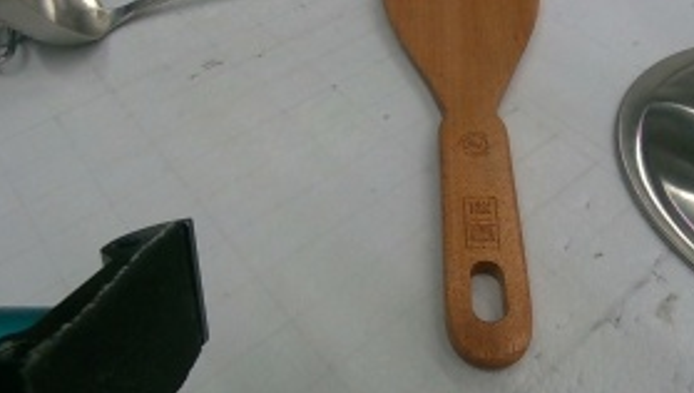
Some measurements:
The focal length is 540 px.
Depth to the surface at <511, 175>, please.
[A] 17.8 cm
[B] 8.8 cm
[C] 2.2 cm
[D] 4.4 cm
A
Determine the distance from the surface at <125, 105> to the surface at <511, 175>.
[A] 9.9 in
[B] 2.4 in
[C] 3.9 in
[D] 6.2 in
D
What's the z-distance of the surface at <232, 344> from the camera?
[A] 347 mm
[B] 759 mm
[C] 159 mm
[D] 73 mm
C
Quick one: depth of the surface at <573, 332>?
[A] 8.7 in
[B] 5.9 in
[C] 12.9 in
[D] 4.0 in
B
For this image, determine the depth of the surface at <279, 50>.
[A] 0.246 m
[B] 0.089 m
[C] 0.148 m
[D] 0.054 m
A
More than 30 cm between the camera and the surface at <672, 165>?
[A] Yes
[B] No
B
